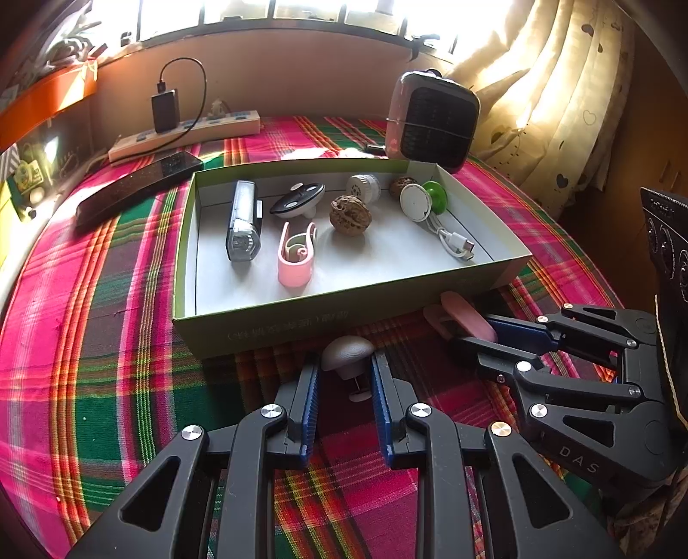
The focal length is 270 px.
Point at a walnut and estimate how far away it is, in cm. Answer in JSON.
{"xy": [349, 215], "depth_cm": 18.3}
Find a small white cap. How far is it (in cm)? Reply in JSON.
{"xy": [363, 187], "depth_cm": 20.8}
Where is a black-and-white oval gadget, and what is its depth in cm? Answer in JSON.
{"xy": [299, 200], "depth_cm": 18.4}
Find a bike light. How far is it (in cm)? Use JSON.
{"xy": [243, 222], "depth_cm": 15.0}
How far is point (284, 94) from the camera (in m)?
0.413
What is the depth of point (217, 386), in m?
0.114
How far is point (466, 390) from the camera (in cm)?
13.3
